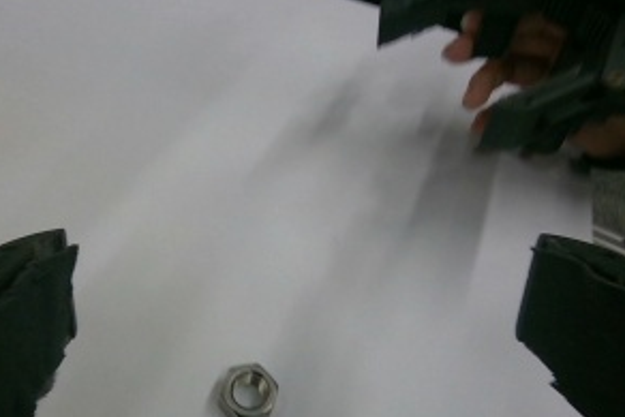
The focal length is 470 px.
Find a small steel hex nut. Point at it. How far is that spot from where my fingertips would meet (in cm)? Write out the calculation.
Where the fingertips would meet: at (292, 264), depth ≈ 11.4 cm
Small steel hex nut: at (247, 392), depth ≈ 18.6 cm
Ahead = object depth - fingertip depth = 18.6 - 11.4 = 7.2 cm
Right of the fingertips ≈ -1.2 cm
Down from the fingertips ≈ 5.6 cm
Total distance = √(ahead² + right² + down²) = √(7.2² + (-1.2)² + 5.6²) = 9.2 cm
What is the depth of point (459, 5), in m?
0.23
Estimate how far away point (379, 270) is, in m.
0.24
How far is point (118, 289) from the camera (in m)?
0.21
